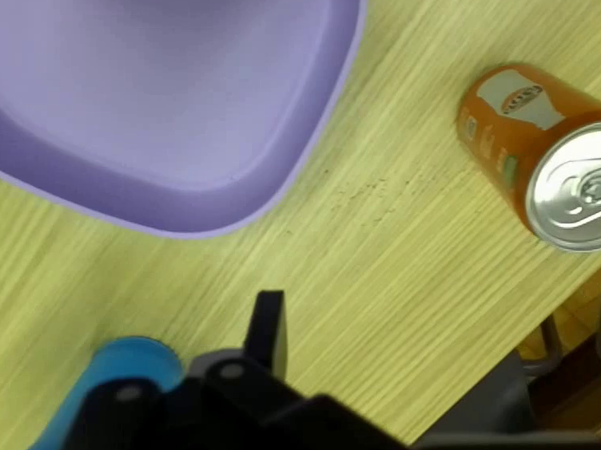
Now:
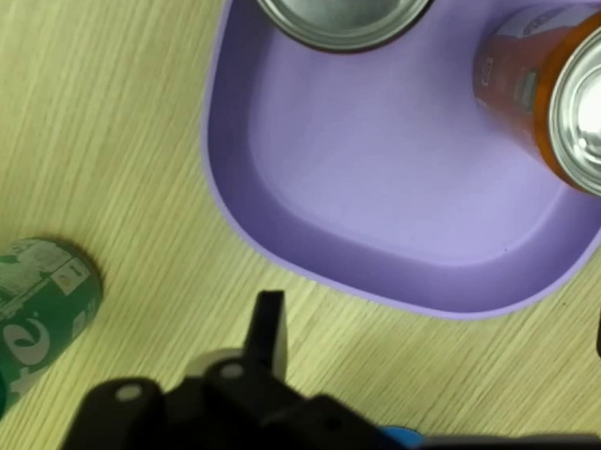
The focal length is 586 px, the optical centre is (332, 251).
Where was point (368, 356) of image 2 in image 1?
[111, 270]
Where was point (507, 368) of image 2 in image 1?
[241, 287]
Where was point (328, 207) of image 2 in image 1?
[58, 122]
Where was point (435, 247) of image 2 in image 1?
[167, 171]
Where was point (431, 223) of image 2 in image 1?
[162, 147]
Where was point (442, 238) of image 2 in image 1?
[173, 163]
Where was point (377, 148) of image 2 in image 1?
[104, 68]
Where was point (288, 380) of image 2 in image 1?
[33, 290]
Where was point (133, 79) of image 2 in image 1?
out of view
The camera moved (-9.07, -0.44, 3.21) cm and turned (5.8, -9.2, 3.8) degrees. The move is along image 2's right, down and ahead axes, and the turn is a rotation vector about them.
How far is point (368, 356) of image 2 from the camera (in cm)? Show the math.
Match in image 1: (111, 270)
Lens distortion: small
With the camera's turn undone = (111, 270) rotated by (-5.8, 9.2, -3.8) degrees = (215, 339)
Parallax in x = 215 - 368 = -153 px
Pixels from centre = 215 - 332 = -117 px
Depth = (focal length · move right - pixels from centre · move ahead) / parallax = (586 · (-9.07) - (-117) · 3.21) / (-153) = (-5315.02 - (-375.57)) / (-153) = -4939.45 / (-153) = 32.3 cm
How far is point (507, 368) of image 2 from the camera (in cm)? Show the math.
Match in image 1: (241, 287)
Lens distortion: small
With the camera's turn undone = (241, 287) rotated by (-5.8, 9.2, -3.8) degrees = (340, 349)
Parallax in x = 340 - 507 = -167 px
Pixels from centre = 340 - 332 = 8 px
Depth = (focal length · move right - pixels from centre · move ahead) / parallax = (586 · (-9.07) - 8 · 3.21) / (-167) = (-5315.02 - 25.68) / (-167) = -5340.7 / (-167) = 32.0 cm
